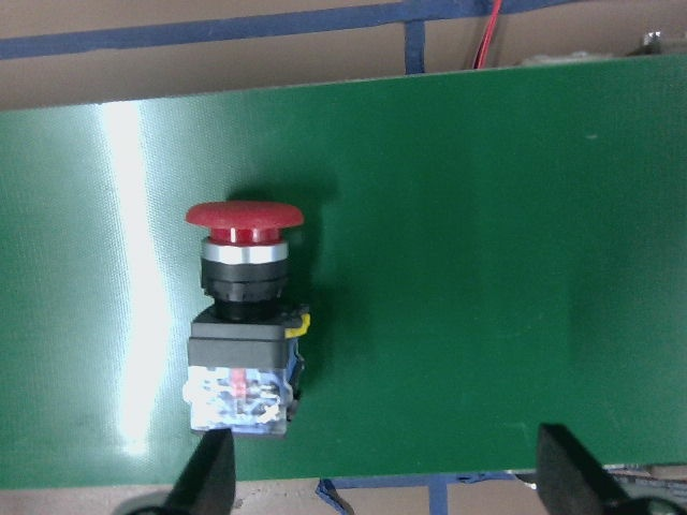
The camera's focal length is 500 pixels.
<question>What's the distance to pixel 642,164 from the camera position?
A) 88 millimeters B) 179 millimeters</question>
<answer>B)</answer>
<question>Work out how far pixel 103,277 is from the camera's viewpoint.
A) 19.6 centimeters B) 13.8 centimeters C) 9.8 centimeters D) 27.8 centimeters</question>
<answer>A)</answer>
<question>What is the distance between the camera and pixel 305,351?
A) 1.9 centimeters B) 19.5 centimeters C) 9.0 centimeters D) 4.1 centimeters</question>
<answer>B)</answer>
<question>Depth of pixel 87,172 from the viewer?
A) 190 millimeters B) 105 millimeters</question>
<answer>A)</answer>
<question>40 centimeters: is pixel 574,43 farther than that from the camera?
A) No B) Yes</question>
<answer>A)</answer>
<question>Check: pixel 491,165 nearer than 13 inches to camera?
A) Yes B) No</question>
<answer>A)</answer>
